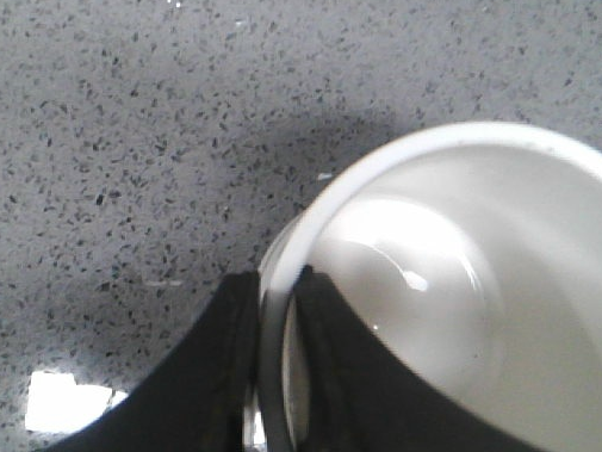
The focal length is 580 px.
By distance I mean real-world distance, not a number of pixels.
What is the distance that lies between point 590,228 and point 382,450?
0.105 metres

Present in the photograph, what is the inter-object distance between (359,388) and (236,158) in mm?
129

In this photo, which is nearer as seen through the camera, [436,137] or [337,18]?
[436,137]

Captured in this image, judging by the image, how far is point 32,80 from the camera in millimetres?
189

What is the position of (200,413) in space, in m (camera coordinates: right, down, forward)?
(-0.012, 0.022, 0.070)

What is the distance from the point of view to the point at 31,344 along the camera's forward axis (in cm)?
18.3

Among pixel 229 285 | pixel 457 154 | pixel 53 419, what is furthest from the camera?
pixel 53 419

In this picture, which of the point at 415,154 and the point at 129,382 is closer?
the point at 415,154

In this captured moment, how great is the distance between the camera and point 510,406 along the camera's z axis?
6.90 inches

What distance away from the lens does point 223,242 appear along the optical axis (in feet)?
0.633

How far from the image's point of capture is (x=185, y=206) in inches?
7.57

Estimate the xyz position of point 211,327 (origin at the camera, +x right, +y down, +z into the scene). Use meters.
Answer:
(-0.015, 0.016, 0.096)

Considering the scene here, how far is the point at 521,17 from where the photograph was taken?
0.214 meters

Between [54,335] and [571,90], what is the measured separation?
0.196m

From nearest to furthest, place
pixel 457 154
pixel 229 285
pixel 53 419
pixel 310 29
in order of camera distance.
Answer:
pixel 229 285 < pixel 457 154 < pixel 53 419 < pixel 310 29

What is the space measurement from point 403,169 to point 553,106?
0.287 ft

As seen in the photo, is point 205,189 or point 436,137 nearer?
point 436,137

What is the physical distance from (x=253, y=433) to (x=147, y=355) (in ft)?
0.313

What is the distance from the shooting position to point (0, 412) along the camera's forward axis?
0.593 feet

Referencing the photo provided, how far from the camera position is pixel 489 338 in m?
0.188

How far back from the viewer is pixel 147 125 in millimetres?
192

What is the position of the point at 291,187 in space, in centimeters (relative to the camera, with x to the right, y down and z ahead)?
(-0.3, -1.3, 19.7)

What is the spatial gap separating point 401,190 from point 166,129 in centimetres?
8.0
